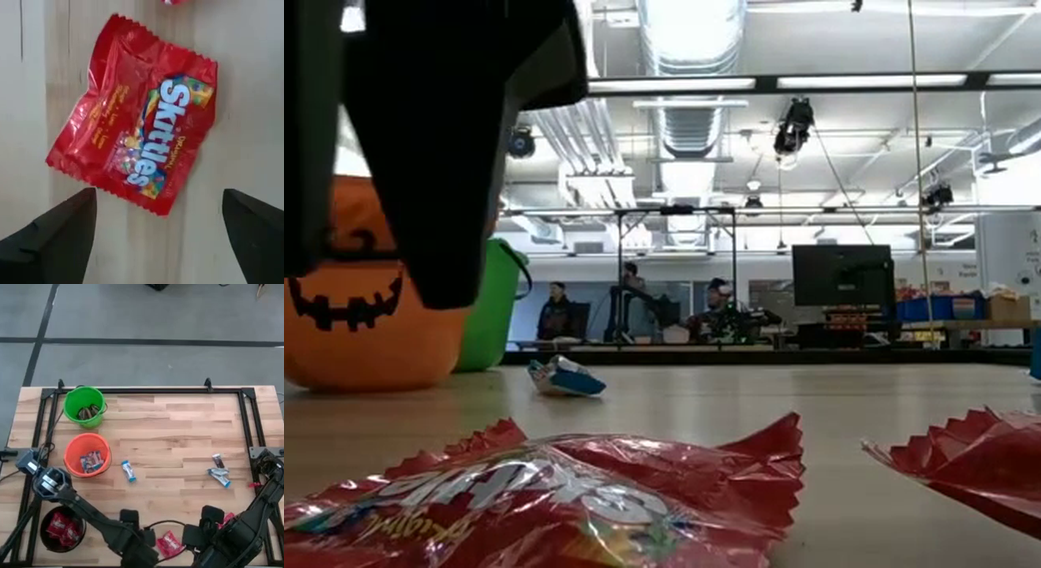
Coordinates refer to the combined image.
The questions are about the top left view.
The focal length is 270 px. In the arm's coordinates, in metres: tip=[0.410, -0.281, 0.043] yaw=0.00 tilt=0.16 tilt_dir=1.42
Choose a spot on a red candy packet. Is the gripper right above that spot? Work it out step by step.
Red candy packet: at (133, 113)
Where the gripper would land: (155, 181)
Error right in the picture: about -0.010 m
Error up in the picture: about 0.034 m
Picture right, in the arm's axes = (cos(yaw), sin(yaw)) = (cos(0.00), sin(0.00)) = (1.000, 0.000)
Picture up, in the arm's axes = (-sin(yaw), cos(yaw)) = (0.000, 1.000)
Move = error right * picture right + error up * picture up = -0.010 * (1.000, 0.000) + 0.034 * (0.000, 1.000) = (-0.010, 0.034) m
Target = tip + move = (0.410, -0.281) + (-0.010, 0.034) = (0.400, -0.247) m
Distance to move = sqrt((-0.010)^2 + 0.034^2) = 0.035 m
Lined up (within 0.02 m)? 0.035 >= 0.02, so no
